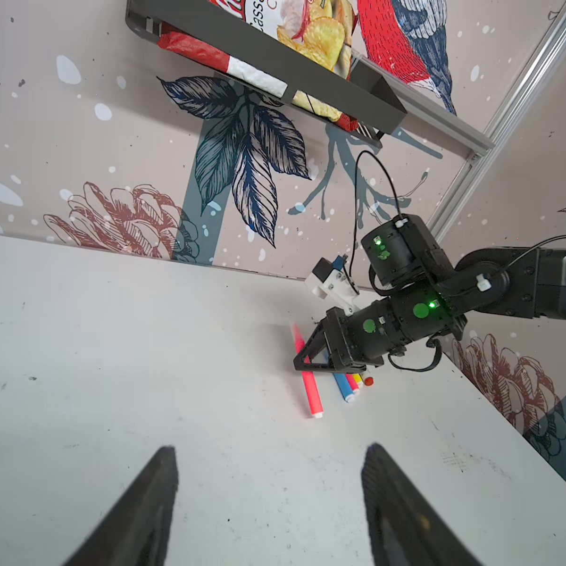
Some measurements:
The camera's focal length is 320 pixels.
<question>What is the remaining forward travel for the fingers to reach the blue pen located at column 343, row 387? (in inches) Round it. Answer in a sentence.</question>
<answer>The fingertips would draw even with the blue pen located at column 343, row 387 after a forward move of 12 inches.</answer>
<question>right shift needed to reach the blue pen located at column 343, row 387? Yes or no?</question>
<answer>Yes.</answer>
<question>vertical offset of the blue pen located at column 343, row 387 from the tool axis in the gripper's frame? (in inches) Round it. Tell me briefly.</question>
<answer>Move the gripper 11 inches down.</answer>
